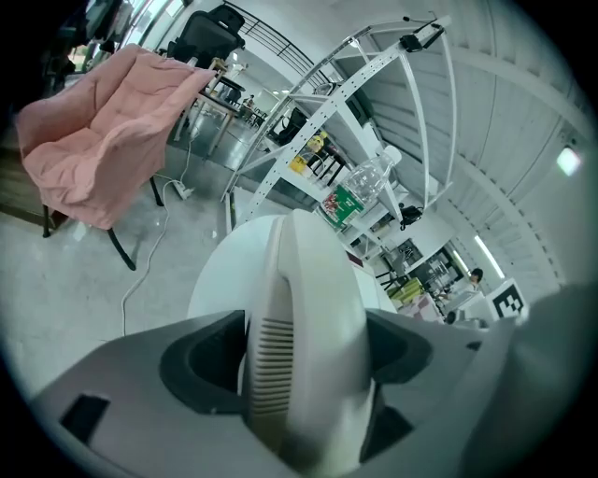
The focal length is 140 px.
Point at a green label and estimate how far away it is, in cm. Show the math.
Pixel: (341, 206)
Edge pixels: (328, 196), (351, 218)
Size in pixels = √((351 - 328)² + (218 - 196)²) = 32 px
True size ≈ 5.4 cm
Depth = focal length × true size / size in pixels = 140 × 5.4 / 32 = 23.6 cm
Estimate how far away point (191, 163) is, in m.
0.831
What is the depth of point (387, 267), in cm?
431.0
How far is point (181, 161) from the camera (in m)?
0.783
